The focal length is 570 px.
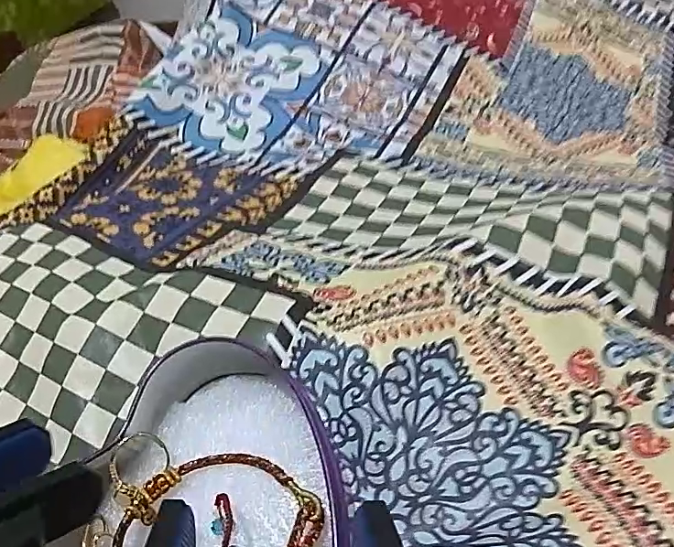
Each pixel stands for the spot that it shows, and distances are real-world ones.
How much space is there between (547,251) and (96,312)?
0.198 metres

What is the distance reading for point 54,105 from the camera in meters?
0.786

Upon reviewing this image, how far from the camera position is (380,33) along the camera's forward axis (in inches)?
16.67

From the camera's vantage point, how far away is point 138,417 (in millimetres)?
174

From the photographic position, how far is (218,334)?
0.215 meters

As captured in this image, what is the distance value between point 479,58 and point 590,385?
1.056ft

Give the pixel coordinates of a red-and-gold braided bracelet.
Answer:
(257, 473)

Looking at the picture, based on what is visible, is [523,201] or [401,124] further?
[401,124]

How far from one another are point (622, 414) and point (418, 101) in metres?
0.284

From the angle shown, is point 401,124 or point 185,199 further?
point 401,124

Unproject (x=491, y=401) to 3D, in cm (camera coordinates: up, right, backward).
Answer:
(-4.3, 5.5, -19.2)

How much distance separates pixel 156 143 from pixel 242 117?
63mm

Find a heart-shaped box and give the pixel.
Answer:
(342, 508)

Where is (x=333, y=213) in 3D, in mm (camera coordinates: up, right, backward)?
(33, -1, -309)

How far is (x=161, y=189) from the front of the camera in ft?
1.042

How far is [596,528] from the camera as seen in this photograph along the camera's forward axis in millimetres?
146

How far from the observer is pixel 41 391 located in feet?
0.683

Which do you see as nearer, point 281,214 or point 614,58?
point 281,214

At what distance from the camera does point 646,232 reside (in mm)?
247
